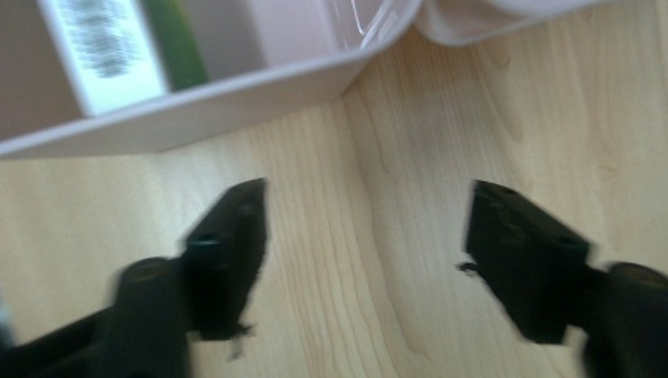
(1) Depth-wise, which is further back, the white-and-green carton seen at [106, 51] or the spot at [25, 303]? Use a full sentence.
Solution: As for the white-and-green carton seen at [106, 51] and the spot at [25, 303], the farther away is the spot at [25, 303].
